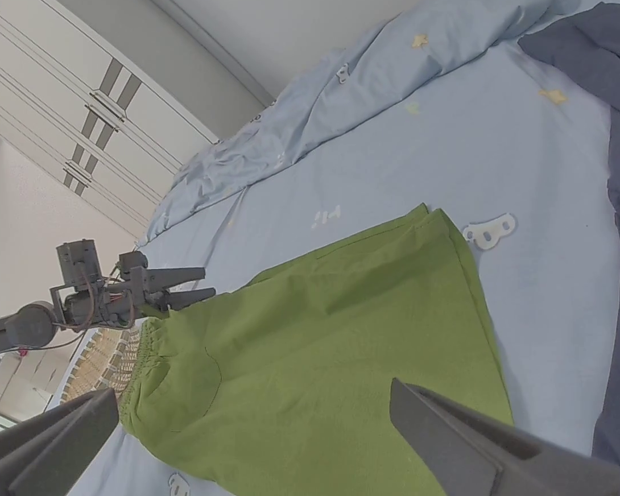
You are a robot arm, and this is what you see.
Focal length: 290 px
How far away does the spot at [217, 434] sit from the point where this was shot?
25.5 centimetres or so.
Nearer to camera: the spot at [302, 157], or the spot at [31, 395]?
The closer one is the spot at [302, 157].
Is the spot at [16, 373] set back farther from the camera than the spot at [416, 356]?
yes
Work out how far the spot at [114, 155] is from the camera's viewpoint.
152.6 centimetres from the camera.
